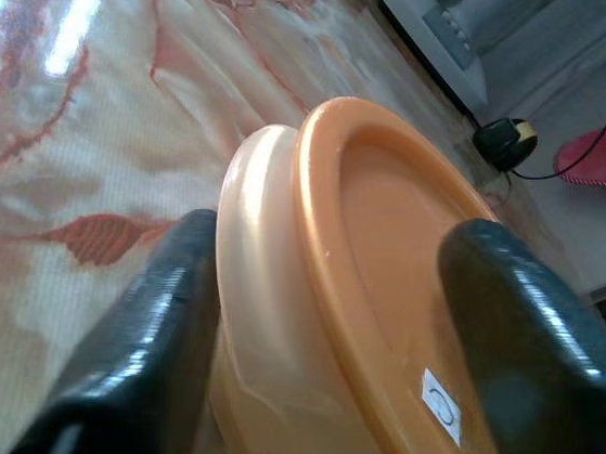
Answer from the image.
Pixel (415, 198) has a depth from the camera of 15 cm.
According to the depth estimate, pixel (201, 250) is 9 cm from the camera.
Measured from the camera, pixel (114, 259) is 11 cm away.
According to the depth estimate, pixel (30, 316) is 9 cm from the camera.
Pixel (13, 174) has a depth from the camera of 11 cm.
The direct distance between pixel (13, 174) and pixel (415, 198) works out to 12 cm.
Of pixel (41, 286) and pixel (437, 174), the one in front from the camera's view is pixel (41, 286).
